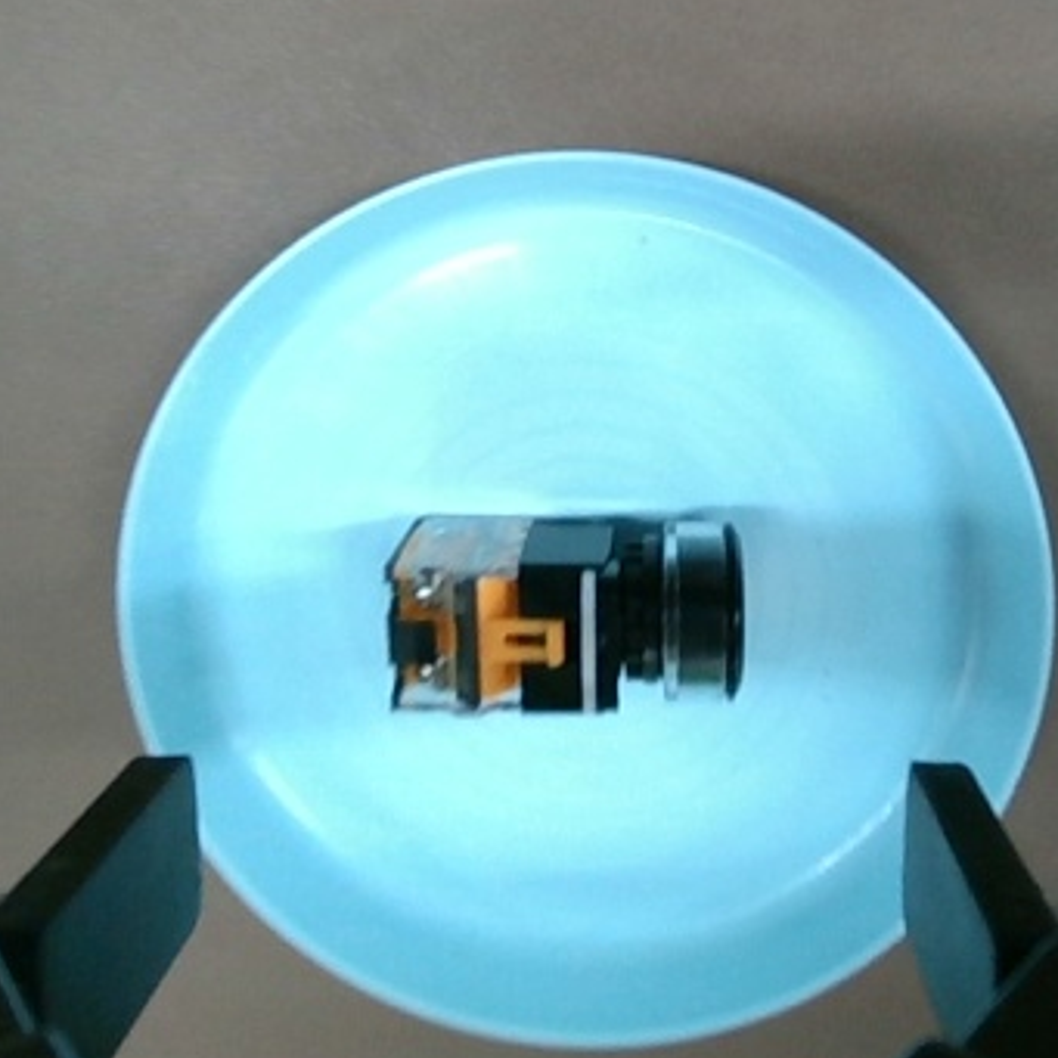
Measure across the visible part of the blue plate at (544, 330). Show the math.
True span ≈ 18.6 cm
Opposite edges: (304, 951), (859, 239)
Span in pixels = √((859 - 304)² + (951 - 239)²) = 903 px
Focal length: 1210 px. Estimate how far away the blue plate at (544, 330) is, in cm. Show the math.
Distance = focal length · true span / span in pixels = 1210 · 18.6 / 903 = 24.9 cm
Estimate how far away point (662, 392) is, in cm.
24.3
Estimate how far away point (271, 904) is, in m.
0.250
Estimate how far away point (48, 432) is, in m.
0.254
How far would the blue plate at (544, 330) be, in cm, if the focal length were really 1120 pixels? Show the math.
Distance = focal length · true span / span in pixels = 1120 · 18.6 / 903 = 23.1 cm
